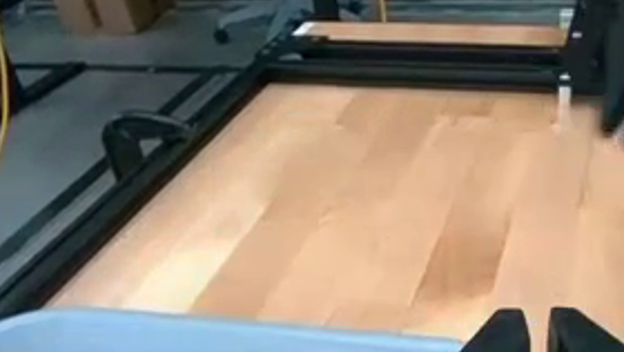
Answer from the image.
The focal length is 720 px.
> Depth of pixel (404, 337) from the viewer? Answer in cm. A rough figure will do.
41 centimetres
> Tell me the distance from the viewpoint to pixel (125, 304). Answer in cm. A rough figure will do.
52 centimetres
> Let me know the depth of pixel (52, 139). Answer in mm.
3173 millimetres
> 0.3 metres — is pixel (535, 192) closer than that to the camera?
nope
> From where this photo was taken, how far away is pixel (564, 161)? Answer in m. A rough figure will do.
0.59 metres
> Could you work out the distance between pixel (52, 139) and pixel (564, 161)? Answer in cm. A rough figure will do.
286 centimetres
